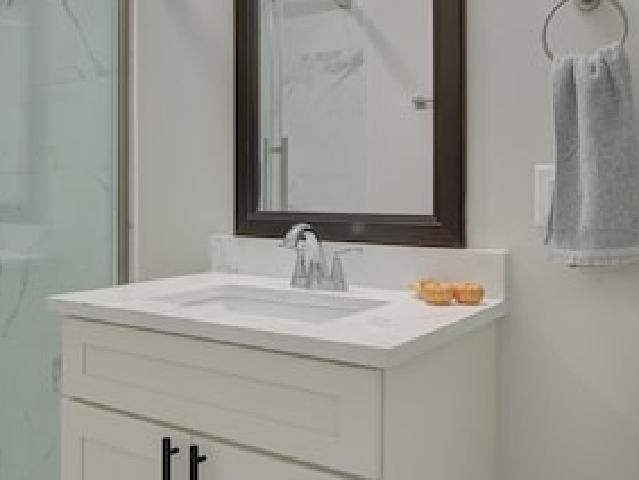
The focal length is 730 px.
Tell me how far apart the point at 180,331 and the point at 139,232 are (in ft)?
3.03

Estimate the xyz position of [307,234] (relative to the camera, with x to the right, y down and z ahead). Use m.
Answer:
(-0.03, -0.02, 1.71)

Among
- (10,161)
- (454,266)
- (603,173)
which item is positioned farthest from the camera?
(10,161)

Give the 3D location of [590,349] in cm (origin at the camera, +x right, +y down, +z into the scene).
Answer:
(52, 21, 148)

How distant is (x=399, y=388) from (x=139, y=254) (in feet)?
3.99

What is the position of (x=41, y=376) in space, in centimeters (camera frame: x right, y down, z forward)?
(-82, 40, 211)

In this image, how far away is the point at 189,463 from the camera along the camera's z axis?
4.42 ft

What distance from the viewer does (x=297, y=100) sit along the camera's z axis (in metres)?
1.81

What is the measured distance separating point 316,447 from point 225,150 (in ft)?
3.22

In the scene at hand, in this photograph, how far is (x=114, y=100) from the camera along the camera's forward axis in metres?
2.16

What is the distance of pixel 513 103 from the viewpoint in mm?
1524

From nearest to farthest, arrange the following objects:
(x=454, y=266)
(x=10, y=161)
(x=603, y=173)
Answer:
1. (x=603, y=173)
2. (x=454, y=266)
3. (x=10, y=161)

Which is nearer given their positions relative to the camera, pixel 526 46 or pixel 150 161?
pixel 526 46

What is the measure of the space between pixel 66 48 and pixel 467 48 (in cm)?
119

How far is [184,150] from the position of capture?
205 centimetres

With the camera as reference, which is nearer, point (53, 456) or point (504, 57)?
point (504, 57)

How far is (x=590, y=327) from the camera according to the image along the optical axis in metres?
1.48

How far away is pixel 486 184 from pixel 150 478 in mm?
900

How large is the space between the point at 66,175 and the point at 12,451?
2.66 ft

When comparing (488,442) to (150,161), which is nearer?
(488,442)

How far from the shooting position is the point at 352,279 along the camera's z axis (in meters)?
1.74

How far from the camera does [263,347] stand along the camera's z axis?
1.25m

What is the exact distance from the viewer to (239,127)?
190 centimetres
